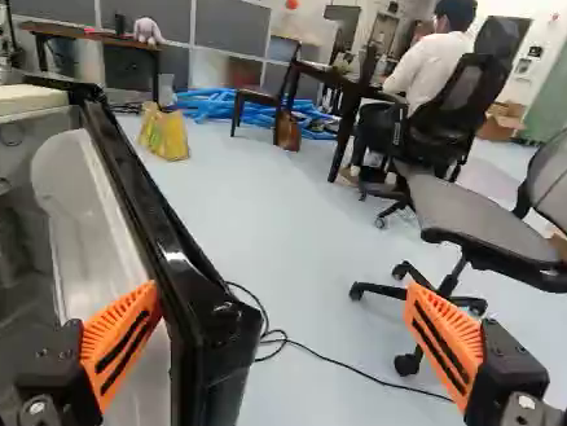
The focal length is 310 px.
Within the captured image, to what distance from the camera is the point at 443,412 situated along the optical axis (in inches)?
38.83

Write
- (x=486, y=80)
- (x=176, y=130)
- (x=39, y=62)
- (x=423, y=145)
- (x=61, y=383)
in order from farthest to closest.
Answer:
(x=39, y=62), (x=176, y=130), (x=423, y=145), (x=486, y=80), (x=61, y=383)

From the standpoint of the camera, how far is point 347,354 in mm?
1114

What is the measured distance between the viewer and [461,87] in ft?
5.435

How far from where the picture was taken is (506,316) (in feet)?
4.856

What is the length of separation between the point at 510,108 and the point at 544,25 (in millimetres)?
1458

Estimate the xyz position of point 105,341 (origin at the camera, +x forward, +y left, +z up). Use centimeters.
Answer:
(12.6, 7.3, -5.3)

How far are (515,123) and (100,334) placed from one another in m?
7.095

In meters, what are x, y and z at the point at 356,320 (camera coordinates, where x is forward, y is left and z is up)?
(1.270, -0.302, -0.446)

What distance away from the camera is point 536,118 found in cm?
588.7

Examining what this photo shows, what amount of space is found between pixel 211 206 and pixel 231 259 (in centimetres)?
49.6

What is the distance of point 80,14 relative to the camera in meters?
2.823

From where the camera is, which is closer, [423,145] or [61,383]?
[61,383]

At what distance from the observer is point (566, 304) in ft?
5.468

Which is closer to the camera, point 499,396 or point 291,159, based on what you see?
point 499,396

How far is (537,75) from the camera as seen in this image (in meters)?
5.533

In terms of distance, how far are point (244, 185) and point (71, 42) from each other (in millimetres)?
2361

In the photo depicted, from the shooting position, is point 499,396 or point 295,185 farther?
point 295,185

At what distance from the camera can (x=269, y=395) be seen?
924mm

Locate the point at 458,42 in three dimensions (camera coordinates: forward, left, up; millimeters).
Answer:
(1738, -982, 957)

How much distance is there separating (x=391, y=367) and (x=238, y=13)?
3.633 meters

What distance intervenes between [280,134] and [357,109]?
3.296 feet

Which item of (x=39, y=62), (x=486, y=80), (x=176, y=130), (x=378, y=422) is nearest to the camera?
(x=378, y=422)
